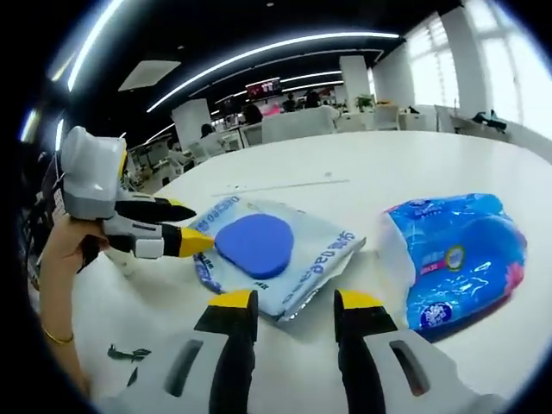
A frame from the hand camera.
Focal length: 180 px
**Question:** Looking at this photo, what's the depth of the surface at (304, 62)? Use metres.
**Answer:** about 4.18 metres

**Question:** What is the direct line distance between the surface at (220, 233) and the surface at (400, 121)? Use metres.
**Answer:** about 3.25 metres

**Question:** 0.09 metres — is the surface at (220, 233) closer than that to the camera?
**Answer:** no

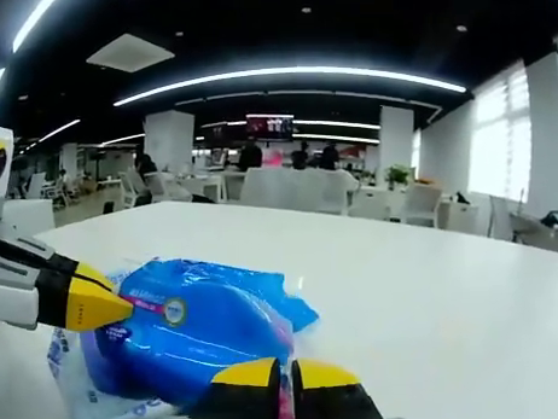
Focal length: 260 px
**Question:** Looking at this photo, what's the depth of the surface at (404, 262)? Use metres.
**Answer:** about 0.42 metres

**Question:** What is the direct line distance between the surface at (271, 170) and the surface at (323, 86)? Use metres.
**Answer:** about 4.29 metres

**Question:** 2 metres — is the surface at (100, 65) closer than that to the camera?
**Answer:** no

